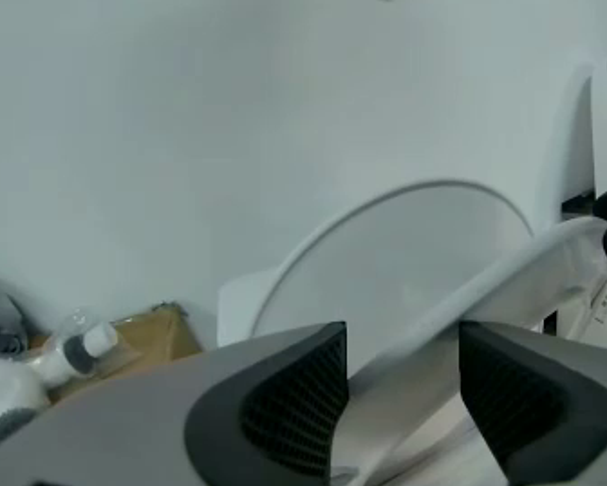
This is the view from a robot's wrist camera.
(1) Tell me whether the upright lid @ (396, 255) is closer to the camera than pixel (483, 355). (yes/no)
Solution: no
(2) How far into the scene is pixel (577, 67), counting from the camera?
Solution: Looks like 38.1 cm.
(3) Please tell me the depth of pixel (214, 214) as seen from the camera.
Solution: That's 39.0 cm.
